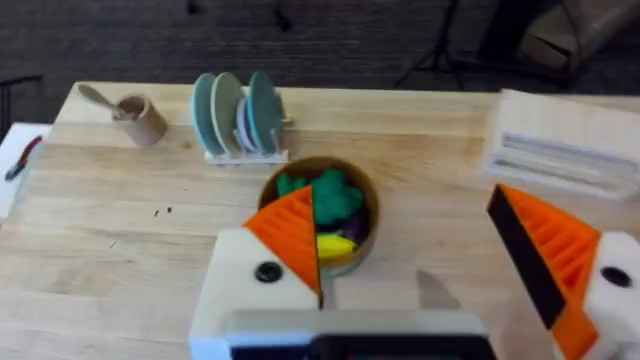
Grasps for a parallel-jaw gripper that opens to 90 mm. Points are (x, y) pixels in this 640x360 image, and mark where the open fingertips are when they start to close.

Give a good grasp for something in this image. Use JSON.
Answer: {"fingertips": [[119, 134], [135, 89]]}

